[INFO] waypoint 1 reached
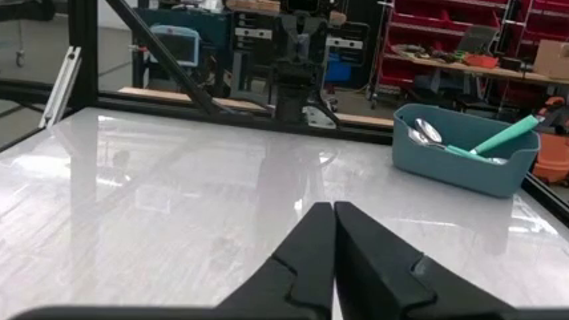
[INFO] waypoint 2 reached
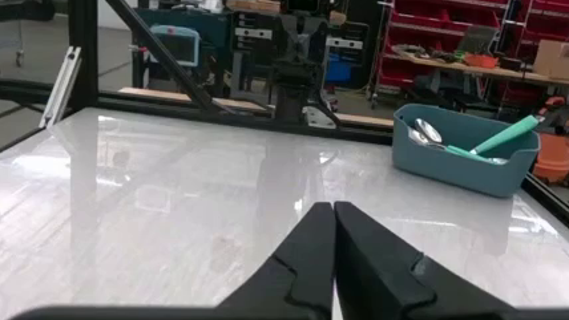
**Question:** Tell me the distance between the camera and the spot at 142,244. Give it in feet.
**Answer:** 1.3 feet

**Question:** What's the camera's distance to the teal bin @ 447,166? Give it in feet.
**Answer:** 1.9 feet

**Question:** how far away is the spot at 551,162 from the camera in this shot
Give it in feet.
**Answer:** 8.9 feet

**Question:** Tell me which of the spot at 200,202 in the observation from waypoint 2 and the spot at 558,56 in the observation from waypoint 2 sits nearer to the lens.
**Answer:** the spot at 200,202 in the observation from waypoint 2

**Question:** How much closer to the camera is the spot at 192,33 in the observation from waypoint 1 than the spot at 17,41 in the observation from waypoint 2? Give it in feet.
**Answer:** 5.1 feet

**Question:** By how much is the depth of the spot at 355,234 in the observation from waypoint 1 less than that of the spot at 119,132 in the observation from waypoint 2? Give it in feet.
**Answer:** 1.8 feet

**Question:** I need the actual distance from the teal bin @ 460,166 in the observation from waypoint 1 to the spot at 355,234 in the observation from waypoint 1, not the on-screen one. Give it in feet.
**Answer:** 1.8 feet

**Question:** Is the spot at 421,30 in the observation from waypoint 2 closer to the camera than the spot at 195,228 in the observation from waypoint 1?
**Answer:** no

